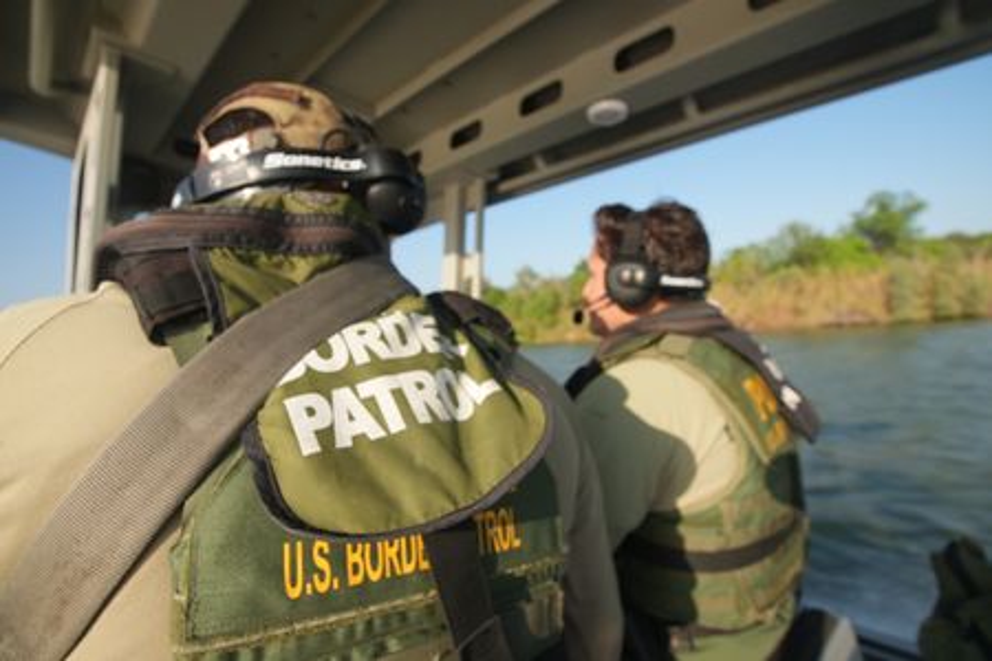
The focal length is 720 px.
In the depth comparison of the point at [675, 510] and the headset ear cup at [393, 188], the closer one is the headset ear cup at [393, 188].
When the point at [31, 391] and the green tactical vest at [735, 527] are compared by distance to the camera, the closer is the point at [31, 391].
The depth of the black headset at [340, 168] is 637 millimetres.
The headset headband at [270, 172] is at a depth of 611 millimetres.
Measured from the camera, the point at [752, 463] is 956 millimetres away.
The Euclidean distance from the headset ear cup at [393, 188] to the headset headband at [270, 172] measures 117 millimetres.
